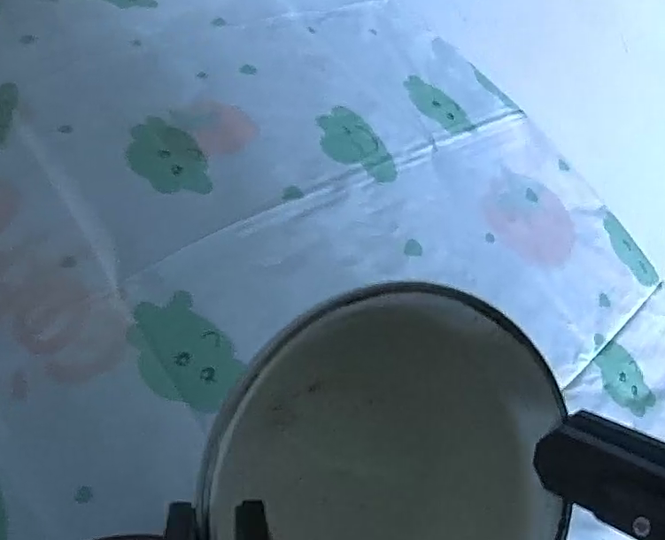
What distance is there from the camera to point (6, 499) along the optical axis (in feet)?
0.624

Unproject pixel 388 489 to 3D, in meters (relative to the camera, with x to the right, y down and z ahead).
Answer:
(0.018, 0.064, 0.151)

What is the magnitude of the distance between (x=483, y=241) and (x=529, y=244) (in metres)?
0.041

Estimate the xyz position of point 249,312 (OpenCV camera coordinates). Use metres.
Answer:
(-0.042, 0.021, 0.272)

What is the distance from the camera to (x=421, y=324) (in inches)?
5.77

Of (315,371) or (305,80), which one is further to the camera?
(305,80)

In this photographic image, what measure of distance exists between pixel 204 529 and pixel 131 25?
15.30 inches

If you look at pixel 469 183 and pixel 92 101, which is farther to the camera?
pixel 469 183

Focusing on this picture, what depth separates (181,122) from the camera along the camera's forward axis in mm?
328

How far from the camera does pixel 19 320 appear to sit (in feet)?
0.767

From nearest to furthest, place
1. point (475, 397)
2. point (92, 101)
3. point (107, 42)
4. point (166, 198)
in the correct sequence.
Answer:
point (475, 397) < point (166, 198) < point (92, 101) < point (107, 42)

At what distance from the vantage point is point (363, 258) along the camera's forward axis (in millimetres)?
312

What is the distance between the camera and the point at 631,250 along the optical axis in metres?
0.409

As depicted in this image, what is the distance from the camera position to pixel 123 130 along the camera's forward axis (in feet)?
1.025

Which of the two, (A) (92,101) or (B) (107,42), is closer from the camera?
(A) (92,101)

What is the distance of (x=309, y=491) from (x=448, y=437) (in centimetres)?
4.6

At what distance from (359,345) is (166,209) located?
18.2cm

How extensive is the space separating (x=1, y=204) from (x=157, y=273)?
0.103 meters

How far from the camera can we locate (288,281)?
28.9cm

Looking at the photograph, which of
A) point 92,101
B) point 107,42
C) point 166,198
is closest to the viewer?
point 166,198

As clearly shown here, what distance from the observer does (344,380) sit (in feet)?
0.491

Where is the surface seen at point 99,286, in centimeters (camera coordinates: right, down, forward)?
(-11.6, 0.6, 25.6)

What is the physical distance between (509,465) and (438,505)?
2.5 centimetres
